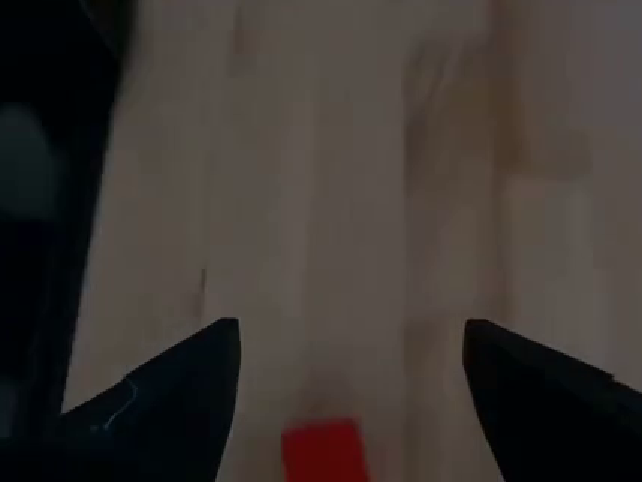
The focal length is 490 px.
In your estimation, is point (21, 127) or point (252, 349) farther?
point (21, 127)

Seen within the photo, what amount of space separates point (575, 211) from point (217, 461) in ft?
0.715

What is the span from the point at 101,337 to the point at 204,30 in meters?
0.172

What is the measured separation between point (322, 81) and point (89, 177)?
0.131 m

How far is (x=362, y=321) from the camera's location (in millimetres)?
226

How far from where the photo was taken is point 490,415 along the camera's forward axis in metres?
0.094

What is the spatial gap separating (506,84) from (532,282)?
0.107 meters

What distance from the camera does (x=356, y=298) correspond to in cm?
22.9

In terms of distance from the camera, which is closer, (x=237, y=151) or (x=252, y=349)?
(x=252, y=349)

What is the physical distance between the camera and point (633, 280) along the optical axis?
0.767 feet

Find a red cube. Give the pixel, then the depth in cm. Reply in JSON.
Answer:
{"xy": [326, 464], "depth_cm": 20.8}

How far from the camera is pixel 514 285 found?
9.13 inches

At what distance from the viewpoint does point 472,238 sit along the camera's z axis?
0.781ft

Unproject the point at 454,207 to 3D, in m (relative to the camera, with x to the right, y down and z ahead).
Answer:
(0.065, -0.016, 0.243)

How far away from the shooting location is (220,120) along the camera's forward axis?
0.834 ft

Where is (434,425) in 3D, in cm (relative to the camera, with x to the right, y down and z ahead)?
(5.0, 8.1, 21.3)

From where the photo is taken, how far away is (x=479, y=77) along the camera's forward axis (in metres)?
0.264
